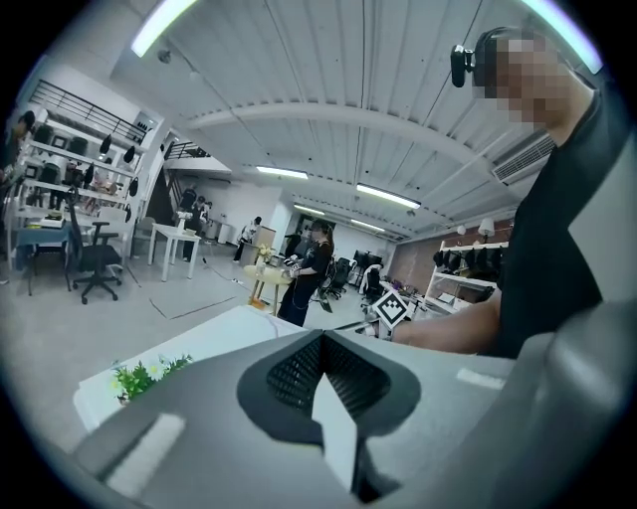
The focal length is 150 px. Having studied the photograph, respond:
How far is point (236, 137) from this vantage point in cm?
236.3

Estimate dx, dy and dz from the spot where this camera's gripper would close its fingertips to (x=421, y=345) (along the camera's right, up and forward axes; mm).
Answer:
(223, -150, 167)

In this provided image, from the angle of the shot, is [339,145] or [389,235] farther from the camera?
[389,235]

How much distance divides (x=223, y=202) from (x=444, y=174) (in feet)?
19.066

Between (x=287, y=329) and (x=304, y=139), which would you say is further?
(x=304, y=139)

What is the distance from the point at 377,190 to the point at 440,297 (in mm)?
2073

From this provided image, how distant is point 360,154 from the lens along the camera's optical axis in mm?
2137

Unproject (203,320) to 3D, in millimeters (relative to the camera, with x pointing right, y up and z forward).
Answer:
(-1359, -746, 1420)

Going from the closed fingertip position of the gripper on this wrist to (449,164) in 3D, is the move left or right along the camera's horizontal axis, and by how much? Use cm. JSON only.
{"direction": "right", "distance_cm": 176.8}

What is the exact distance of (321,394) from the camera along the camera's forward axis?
1.281 ft

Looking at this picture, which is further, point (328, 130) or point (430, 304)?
point (430, 304)

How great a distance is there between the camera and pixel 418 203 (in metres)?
2.274

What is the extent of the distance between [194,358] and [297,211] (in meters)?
4.731

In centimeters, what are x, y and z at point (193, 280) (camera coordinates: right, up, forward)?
(-217.8, -41.6, 213.0)

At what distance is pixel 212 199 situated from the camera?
438.2cm

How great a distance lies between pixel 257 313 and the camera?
72.0 cm

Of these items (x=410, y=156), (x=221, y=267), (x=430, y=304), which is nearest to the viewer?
(x=410, y=156)

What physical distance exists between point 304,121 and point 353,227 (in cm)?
333.2

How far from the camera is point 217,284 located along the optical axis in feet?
7.801

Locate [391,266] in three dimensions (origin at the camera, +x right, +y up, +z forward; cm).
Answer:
(234.7, -33.5, 467.1)

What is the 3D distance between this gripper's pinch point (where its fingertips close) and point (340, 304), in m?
3.796

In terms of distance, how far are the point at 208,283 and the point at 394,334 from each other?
2.906 meters

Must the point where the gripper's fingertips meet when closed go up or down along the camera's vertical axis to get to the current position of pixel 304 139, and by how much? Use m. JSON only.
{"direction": "up", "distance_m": 2.027}

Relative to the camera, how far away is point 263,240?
394.1cm

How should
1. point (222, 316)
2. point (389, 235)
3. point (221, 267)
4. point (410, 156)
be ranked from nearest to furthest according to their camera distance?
1. point (222, 316)
2. point (410, 156)
3. point (221, 267)
4. point (389, 235)

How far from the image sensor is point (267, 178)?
398.7 centimetres

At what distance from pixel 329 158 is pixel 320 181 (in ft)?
3.022
